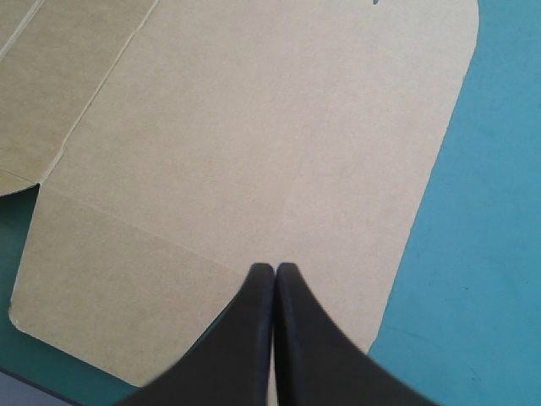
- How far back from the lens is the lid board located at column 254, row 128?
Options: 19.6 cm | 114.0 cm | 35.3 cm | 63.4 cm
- 35.3 cm
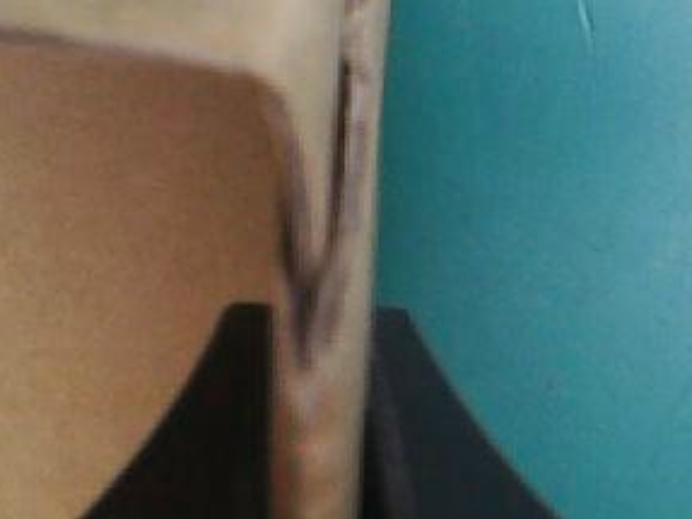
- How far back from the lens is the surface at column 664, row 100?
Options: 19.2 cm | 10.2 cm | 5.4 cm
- 19.2 cm
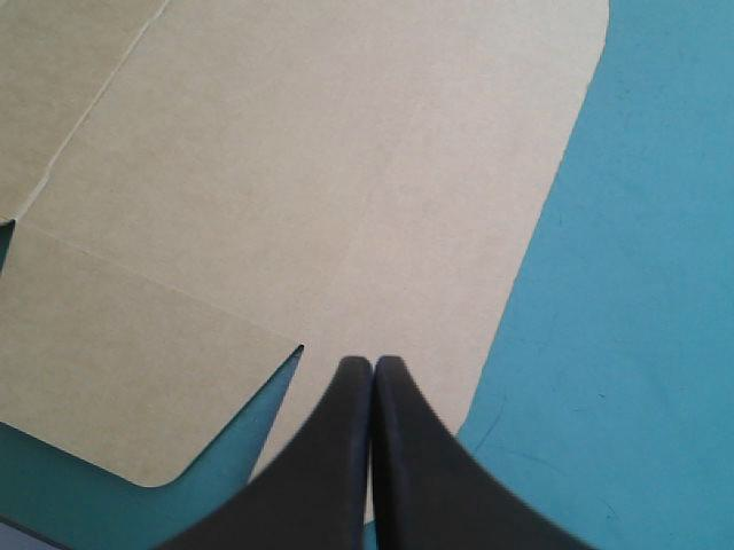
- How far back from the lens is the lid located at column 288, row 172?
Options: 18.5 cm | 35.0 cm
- 35.0 cm
